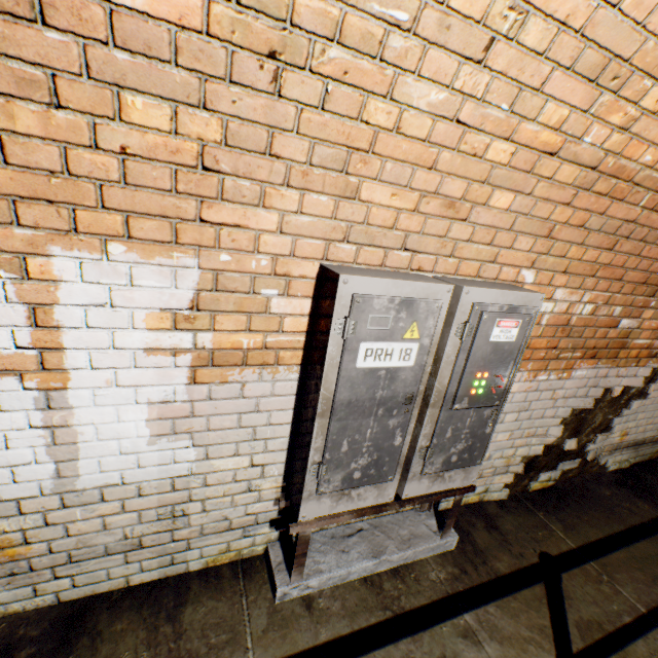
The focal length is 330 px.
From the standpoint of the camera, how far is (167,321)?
1.39m

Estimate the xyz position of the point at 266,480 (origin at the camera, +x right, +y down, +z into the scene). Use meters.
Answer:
(-0.37, 0.90, 1.94)

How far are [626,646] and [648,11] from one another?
3.21 metres

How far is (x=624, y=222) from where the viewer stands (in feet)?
6.64

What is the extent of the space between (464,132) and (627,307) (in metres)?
2.23

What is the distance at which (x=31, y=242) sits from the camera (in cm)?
112

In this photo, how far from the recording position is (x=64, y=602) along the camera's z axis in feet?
5.71

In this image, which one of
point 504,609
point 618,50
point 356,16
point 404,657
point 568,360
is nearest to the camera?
point 356,16

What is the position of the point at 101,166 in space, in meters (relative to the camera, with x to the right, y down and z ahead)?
(-0.75, -0.53, 1.08)

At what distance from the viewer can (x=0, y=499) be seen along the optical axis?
1437mm

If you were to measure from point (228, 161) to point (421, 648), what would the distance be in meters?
2.58

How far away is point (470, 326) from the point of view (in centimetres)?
164

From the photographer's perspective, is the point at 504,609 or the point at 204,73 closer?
the point at 204,73

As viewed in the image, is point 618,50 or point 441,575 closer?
point 618,50

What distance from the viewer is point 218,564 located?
204 cm

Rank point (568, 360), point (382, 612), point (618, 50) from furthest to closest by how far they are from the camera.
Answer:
point (568, 360) > point (382, 612) > point (618, 50)

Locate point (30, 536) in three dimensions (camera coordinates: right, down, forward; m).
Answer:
(-1.40, 0.97, 1.55)

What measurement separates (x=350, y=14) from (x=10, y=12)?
0.90m

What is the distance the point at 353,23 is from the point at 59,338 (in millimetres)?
1516

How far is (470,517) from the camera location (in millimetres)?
2709

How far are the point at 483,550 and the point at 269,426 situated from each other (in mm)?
1948

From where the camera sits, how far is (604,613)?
2.14m
